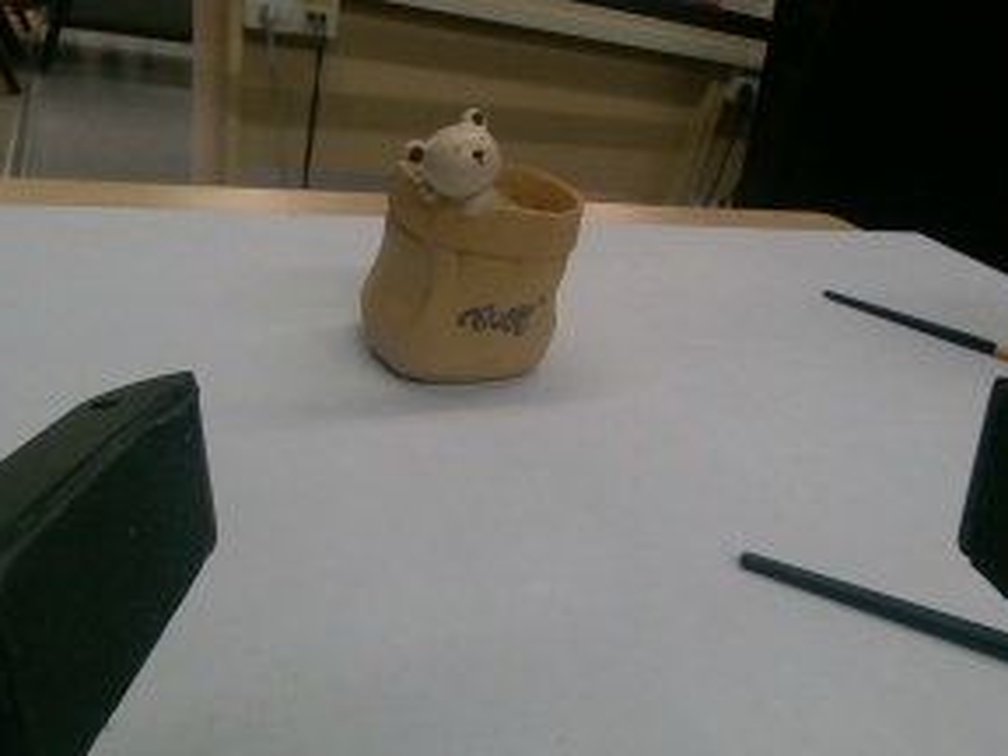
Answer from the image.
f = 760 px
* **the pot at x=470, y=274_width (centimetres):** 7.3
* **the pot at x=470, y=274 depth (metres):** 0.287
